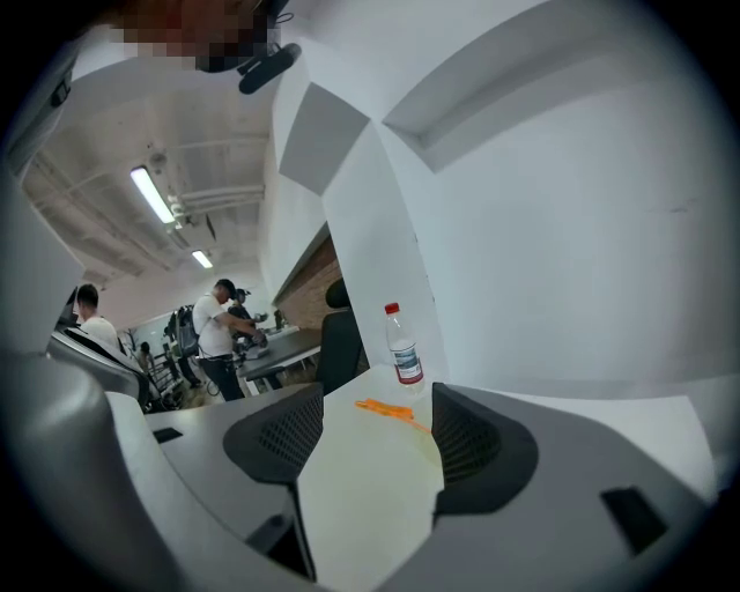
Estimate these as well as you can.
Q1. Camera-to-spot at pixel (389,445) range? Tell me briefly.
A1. Around 252 millimeters.

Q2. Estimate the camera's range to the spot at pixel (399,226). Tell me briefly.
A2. Maybe 380 millimeters.

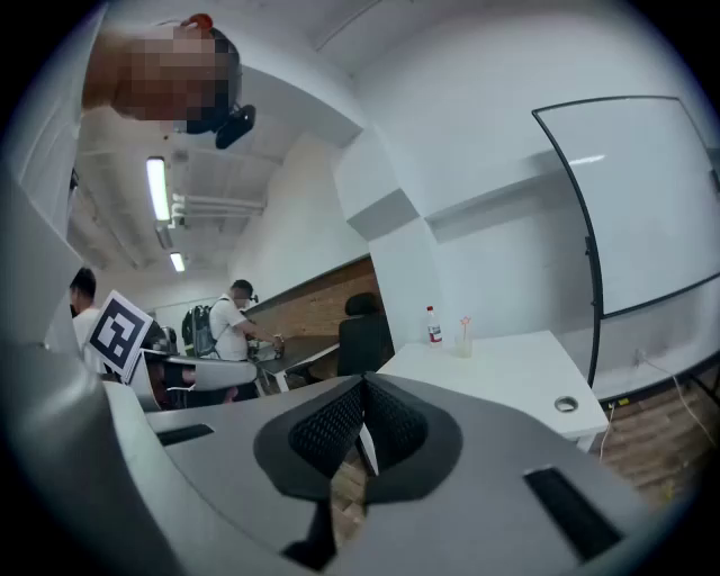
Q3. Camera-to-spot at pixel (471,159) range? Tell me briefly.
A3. Around 667 millimeters.

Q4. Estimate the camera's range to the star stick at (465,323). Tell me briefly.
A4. Maybe 575 millimeters.

